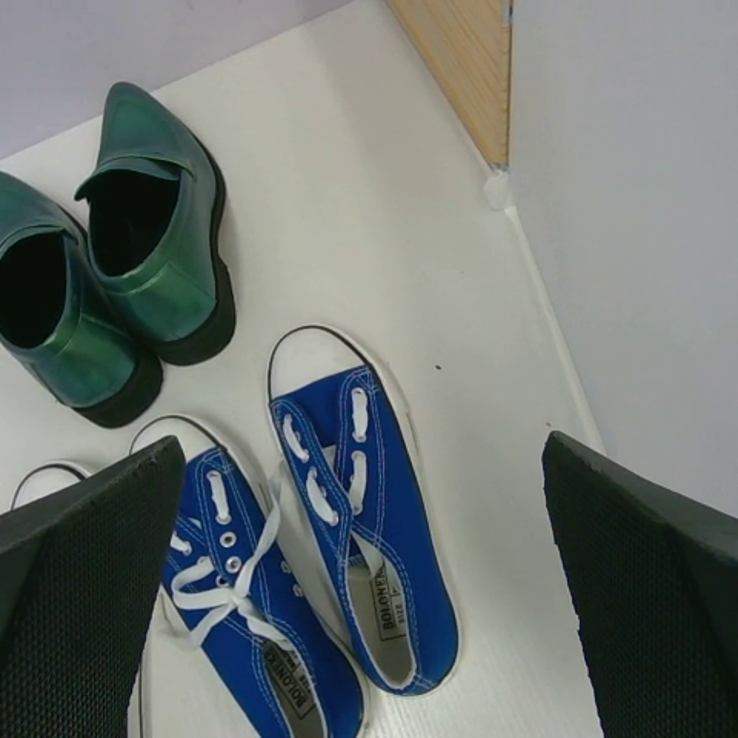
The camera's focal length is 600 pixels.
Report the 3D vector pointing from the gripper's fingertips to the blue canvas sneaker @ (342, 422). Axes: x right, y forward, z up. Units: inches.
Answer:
[-0.5, 9.4, -0.5]
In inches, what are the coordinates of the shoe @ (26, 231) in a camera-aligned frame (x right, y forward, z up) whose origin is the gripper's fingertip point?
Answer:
[-10.0, 11.9, 4.9]
